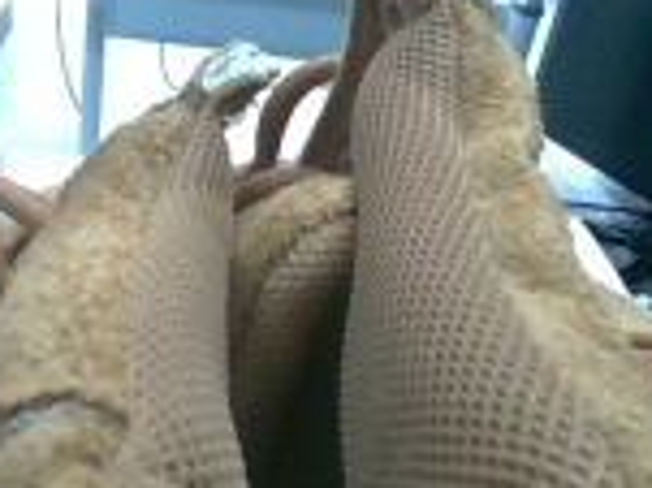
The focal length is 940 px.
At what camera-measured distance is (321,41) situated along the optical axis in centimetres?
174.8

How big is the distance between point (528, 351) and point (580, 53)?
1.900 m

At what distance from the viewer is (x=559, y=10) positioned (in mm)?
1940

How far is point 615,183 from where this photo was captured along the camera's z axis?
1877 mm

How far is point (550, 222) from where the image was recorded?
8.7cm

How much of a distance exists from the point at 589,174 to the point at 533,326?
6.438 feet

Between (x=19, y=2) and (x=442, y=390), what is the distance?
2.471 meters

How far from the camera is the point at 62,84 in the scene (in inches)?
80.69

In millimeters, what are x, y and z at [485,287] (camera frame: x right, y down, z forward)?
(13, 4, 80)

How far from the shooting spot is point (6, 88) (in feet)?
6.603

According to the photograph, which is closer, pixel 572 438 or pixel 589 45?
pixel 572 438

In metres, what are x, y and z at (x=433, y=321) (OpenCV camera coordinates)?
(0.008, 0.006, 0.079)

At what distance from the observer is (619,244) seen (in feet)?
5.833

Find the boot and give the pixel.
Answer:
(338, 459)

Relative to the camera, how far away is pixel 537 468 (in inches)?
2.62

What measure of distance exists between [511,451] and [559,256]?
0.070ft
